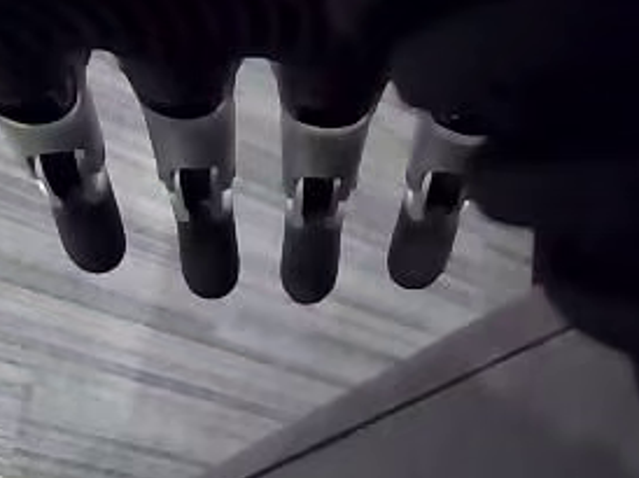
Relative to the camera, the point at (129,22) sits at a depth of 0.087 m.
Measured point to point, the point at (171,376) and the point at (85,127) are 0.532 m apart.
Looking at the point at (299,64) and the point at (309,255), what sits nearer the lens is the point at (299,64).
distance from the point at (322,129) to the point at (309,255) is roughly 0.040 m
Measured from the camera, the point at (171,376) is 0.637 m away.
